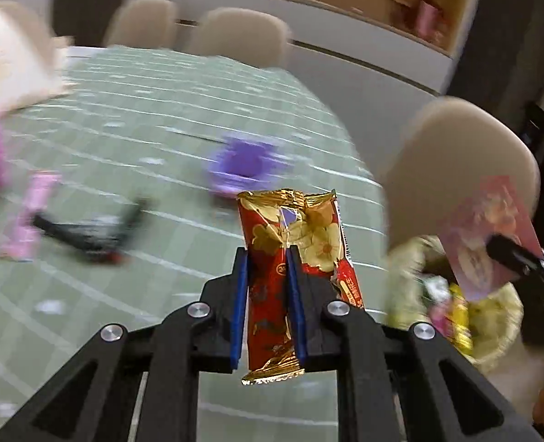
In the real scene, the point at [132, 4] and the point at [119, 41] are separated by 20 cm, point to point.
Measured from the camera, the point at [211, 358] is 7 cm away.
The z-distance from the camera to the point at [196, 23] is 107 cm.
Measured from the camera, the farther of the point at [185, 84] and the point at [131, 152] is the point at [185, 84].
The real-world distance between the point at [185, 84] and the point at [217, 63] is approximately 17 cm.
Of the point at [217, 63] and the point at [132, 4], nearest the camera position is the point at [217, 63].
